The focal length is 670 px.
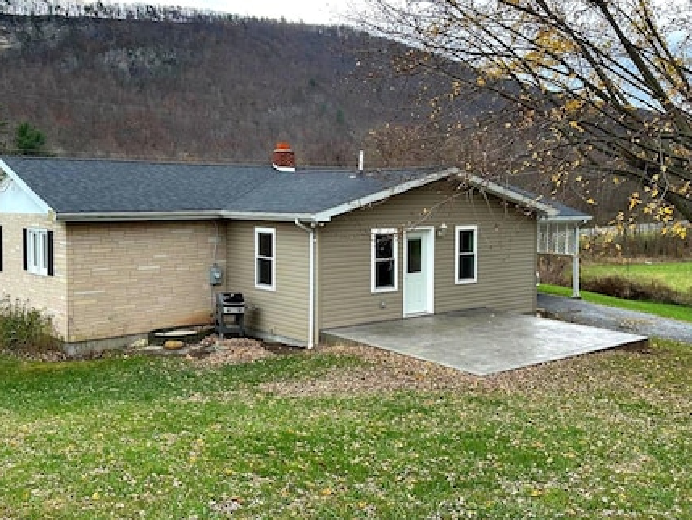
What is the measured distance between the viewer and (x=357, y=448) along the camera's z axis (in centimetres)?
670

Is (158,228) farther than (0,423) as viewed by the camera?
Yes

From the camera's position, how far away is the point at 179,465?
604cm

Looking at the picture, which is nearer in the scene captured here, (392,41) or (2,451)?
(2,451)

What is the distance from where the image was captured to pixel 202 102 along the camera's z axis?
4598cm

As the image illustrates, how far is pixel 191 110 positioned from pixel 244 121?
19.7 feet

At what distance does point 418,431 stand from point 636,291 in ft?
68.6

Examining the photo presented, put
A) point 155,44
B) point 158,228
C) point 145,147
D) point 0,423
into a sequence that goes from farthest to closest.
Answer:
1. point 155,44
2. point 145,147
3. point 158,228
4. point 0,423

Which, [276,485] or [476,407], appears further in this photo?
[476,407]

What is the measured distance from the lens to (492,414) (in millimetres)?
8195

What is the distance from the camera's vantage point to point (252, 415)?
8.15 meters

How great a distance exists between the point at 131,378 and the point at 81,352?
2749mm

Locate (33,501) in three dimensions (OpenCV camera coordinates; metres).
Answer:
(-2.42, 1.86, 5.10)

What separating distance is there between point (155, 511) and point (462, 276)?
1208 cm

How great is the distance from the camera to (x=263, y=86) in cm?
4122

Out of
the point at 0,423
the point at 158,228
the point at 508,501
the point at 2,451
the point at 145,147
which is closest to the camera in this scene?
the point at 508,501

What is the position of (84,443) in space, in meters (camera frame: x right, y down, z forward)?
(-2.72, 1.90, 6.88)

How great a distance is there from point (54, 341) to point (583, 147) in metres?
10.8

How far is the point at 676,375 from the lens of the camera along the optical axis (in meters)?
11.1

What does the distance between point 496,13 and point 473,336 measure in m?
6.88

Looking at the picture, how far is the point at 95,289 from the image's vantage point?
532 inches

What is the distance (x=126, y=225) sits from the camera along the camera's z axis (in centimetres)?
1381

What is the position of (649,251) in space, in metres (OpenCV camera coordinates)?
(12.90, -0.41, 29.46)
